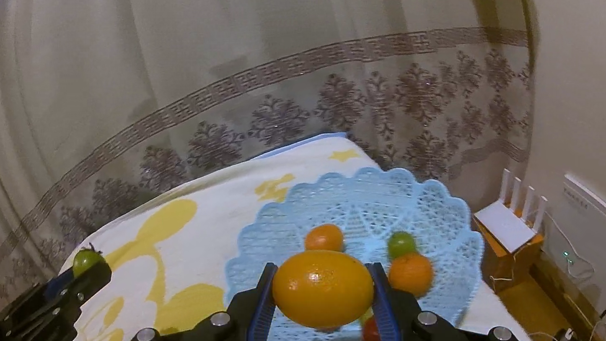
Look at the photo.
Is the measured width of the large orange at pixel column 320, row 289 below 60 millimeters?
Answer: yes
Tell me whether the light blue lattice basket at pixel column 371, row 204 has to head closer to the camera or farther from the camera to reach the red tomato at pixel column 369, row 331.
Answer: closer
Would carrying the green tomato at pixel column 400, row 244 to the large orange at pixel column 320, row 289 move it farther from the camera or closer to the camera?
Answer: closer
